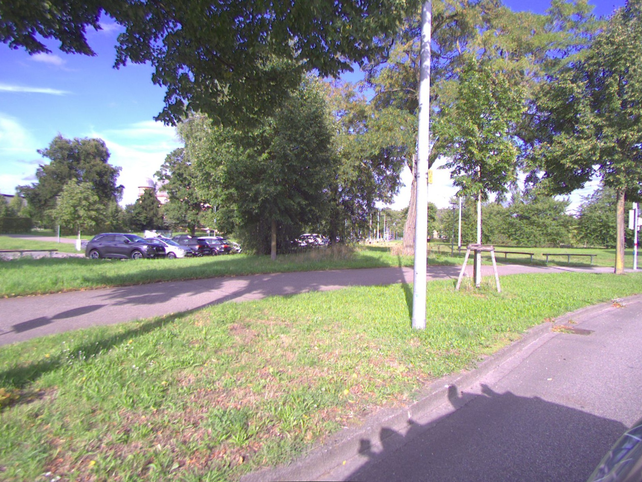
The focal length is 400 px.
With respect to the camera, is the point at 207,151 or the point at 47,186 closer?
the point at 207,151

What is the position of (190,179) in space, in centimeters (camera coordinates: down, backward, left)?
(-255, -1710, 563)

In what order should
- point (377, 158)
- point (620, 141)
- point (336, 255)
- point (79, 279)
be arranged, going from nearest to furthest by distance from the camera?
1. point (79, 279)
2. point (620, 141)
3. point (336, 255)
4. point (377, 158)

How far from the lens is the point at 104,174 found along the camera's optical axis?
67.4 metres

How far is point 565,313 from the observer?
7.67 m

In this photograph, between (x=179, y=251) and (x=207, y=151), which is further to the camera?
(x=179, y=251)

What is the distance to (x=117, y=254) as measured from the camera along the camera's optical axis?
864 inches

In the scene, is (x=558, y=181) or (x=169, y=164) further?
(x=169, y=164)

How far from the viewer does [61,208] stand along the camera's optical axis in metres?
33.9

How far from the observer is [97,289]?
30.9 feet

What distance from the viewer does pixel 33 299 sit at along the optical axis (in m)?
8.08

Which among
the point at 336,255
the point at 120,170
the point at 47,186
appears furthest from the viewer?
the point at 120,170

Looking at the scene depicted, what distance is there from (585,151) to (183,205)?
62.8m

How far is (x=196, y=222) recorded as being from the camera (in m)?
68.3

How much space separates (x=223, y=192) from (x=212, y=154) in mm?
1628

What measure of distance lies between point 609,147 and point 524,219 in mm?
49512

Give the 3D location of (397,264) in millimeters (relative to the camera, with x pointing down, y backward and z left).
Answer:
(1015, -17881, -3423)

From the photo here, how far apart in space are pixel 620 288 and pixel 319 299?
9.11 metres

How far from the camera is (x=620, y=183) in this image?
14.3 m

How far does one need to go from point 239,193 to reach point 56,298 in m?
10.3

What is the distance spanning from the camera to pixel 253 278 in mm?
11951

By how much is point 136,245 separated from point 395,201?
19.2m

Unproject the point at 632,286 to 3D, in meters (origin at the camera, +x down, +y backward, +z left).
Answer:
(1.29, -11.92, -9.22)
